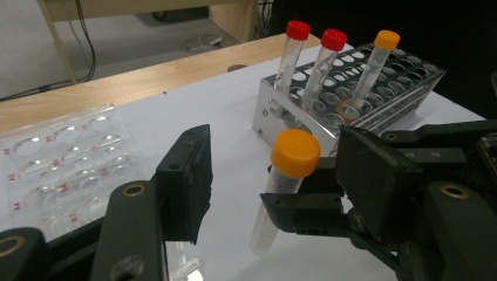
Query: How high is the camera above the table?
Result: approximately 21.8 centimetres
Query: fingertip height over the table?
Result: approximately 13.5 centimetres
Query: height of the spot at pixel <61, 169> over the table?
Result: approximately 6.6 centimetres
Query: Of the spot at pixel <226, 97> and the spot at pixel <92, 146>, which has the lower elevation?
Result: the spot at pixel <226, 97>
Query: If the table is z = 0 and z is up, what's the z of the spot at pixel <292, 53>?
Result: approximately 11.0 centimetres
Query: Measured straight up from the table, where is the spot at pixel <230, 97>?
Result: approximately 0.0 centimetres
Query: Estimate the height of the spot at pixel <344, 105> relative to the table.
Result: approximately 7.7 centimetres
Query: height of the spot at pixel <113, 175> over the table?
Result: approximately 6.6 centimetres
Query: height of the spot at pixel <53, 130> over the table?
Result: approximately 6.7 centimetres
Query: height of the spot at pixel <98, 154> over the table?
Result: approximately 6.6 centimetres
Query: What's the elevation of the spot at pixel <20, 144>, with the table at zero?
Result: approximately 6.7 centimetres
